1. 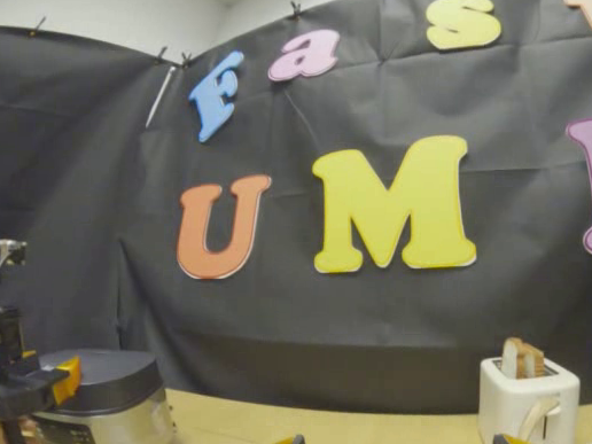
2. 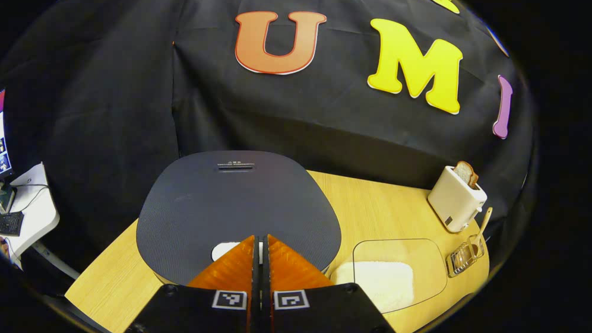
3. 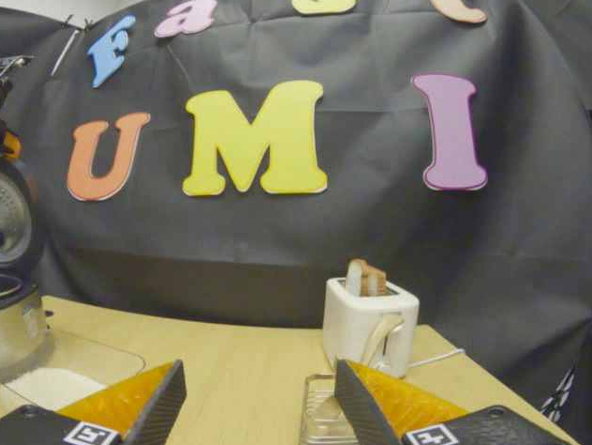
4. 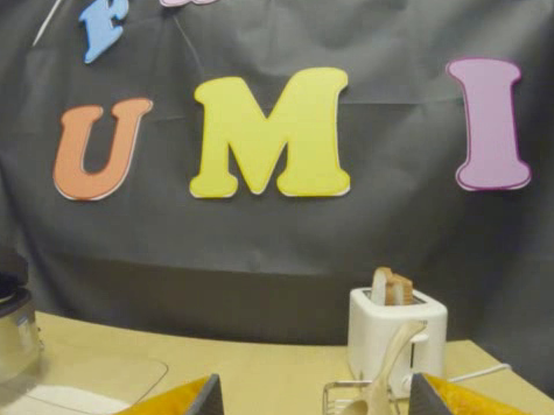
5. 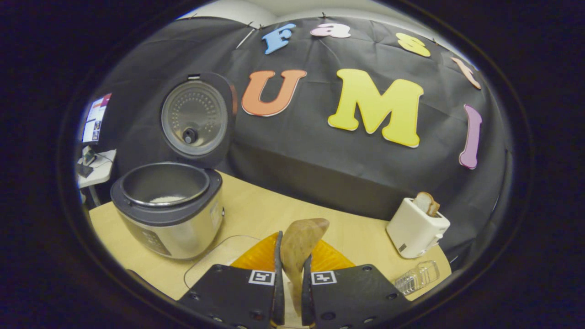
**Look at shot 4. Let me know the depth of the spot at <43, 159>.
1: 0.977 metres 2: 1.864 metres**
1

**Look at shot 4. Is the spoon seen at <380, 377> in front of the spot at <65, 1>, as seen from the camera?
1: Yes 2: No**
1

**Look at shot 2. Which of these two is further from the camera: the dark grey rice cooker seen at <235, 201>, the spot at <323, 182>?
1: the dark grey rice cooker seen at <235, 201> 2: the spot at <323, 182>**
2

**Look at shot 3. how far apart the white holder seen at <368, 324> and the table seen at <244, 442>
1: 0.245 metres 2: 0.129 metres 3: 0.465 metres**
1

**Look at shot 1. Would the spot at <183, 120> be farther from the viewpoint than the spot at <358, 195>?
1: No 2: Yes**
2

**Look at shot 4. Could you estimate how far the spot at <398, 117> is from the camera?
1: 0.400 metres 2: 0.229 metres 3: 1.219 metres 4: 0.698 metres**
4

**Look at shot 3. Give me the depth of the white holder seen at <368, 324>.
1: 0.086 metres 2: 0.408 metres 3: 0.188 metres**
2

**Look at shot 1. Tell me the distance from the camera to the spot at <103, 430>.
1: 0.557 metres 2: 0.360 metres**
2

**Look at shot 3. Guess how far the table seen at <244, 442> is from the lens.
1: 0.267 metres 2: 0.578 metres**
1

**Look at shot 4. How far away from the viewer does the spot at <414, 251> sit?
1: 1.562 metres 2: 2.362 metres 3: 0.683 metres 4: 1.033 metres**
3

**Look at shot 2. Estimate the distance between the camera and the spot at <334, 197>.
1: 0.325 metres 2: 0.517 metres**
2

